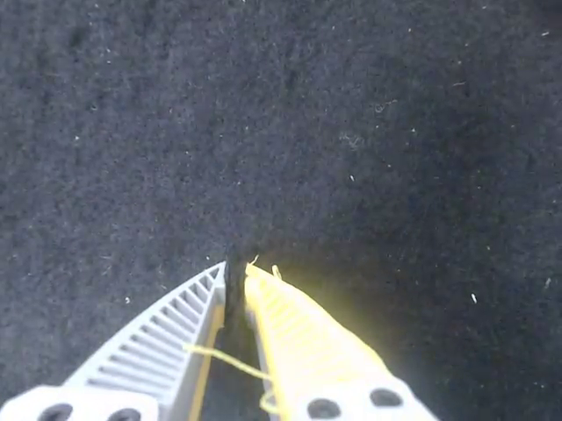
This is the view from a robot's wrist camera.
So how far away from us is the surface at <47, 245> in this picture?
14 cm.

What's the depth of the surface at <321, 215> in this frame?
14 cm.

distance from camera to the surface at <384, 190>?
14 cm.

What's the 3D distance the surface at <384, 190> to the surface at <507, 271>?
5 cm.

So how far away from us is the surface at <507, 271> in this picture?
14 cm.

